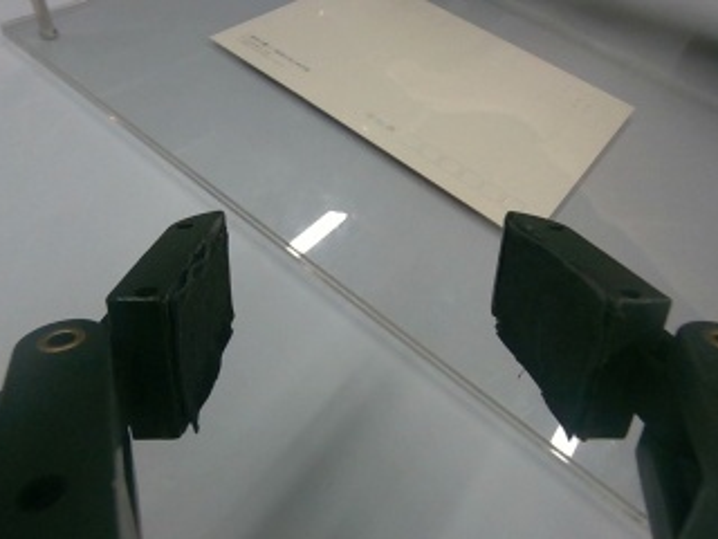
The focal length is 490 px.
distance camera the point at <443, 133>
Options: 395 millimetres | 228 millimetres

228 millimetres

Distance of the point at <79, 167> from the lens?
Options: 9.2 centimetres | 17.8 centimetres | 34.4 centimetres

17.8 centimetres

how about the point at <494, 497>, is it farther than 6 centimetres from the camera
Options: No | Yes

Yes

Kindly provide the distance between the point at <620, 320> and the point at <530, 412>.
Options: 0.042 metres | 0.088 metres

0.088 metres

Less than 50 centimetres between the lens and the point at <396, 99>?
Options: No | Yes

Yes

